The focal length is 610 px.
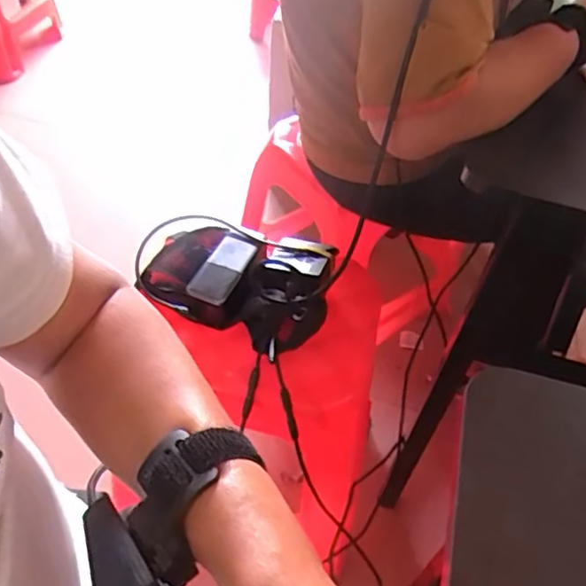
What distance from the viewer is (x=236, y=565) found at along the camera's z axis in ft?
0.826

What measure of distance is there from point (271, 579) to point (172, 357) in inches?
5.15

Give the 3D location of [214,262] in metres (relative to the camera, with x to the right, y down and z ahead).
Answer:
(-0.099, -0.038, 0.758)

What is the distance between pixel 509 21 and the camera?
27.12 inches

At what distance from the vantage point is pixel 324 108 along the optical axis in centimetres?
77.1

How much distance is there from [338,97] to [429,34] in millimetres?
219

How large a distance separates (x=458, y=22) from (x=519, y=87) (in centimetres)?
12.2

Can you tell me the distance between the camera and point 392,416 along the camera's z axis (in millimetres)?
1218

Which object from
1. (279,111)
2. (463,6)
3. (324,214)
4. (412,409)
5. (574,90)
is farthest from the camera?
(279,111)

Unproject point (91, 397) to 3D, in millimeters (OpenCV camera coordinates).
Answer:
(-107, 56, 324)

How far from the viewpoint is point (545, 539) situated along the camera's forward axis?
13.20 inches

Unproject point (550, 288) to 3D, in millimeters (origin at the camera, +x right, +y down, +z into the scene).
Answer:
(314, -5, 740)

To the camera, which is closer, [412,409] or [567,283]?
[567,283]

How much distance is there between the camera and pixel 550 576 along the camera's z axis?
0.324 m

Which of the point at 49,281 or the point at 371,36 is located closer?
the point at 49,281

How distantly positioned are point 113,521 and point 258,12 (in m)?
2.009

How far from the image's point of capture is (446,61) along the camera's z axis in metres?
0.524

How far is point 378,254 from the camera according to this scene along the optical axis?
1.287m

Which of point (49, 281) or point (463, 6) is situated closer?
point (49, 281)

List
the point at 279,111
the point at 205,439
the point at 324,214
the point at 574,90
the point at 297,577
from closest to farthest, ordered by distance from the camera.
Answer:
the point at 297,577
the point at 205,439
the point at 574,90
the point at 324,214
the point at 279,111

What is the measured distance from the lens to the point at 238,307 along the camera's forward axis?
0.699 meters

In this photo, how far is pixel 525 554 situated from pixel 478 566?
0.088 ft

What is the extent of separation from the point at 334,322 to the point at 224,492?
50.8 cm
